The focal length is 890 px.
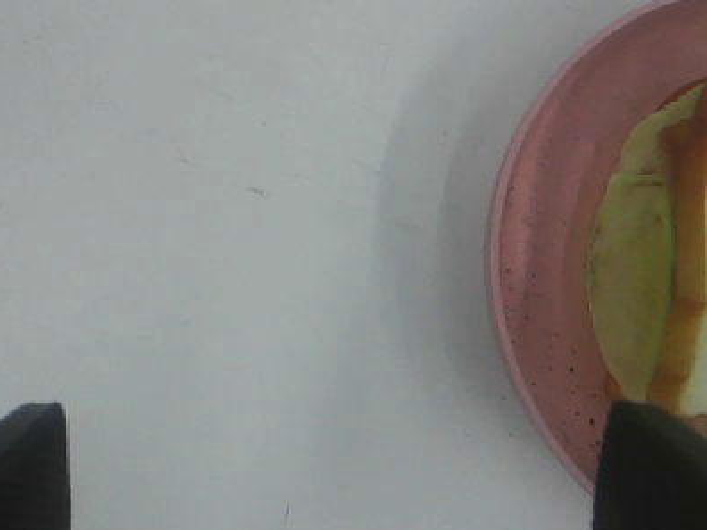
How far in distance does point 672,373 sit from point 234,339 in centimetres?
15.1

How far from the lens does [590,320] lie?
33.2 cm

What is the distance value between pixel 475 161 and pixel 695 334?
10.0cm

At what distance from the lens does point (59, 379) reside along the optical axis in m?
0.315

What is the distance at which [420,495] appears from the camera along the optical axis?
33.1cm

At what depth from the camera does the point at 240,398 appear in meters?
0.323

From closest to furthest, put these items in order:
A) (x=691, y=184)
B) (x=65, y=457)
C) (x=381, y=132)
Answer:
(x=65, y=457) < (x=691, y=184) < (x=381, y=132)

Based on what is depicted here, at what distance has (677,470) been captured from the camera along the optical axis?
0.100 metres

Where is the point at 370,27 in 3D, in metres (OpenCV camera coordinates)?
(0.006, -0.090, 0.336)

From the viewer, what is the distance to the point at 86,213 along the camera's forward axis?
1.046 ft

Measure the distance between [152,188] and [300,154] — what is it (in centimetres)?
5.6

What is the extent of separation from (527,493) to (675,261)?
101 mm

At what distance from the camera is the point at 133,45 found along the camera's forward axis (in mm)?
324

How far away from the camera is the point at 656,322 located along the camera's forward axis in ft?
1.046

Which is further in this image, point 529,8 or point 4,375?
point 529,8

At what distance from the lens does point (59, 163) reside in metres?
0.318

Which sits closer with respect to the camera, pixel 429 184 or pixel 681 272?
pixel 681 272

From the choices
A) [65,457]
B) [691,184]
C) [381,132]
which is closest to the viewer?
[65,457]

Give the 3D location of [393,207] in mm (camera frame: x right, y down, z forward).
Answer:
(15, -22, 335)

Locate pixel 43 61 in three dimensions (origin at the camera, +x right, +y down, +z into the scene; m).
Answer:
(-0.112, -0.073, 0.319)

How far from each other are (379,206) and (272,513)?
0.118 meters

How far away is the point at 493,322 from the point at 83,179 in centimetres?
15.5
